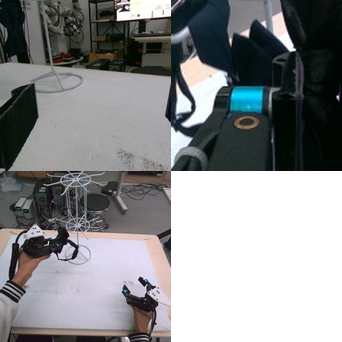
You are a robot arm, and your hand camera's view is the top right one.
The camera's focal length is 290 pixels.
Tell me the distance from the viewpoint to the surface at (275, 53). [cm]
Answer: approximately 15.8 cm
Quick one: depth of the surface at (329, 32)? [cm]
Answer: approximately 8.9 cm
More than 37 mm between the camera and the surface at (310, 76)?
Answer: yes
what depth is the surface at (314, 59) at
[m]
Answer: approximately 0.093 m
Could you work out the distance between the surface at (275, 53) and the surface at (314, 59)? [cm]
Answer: approximately 6.7 cm
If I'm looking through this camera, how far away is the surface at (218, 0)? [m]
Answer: approximately 0.151 m
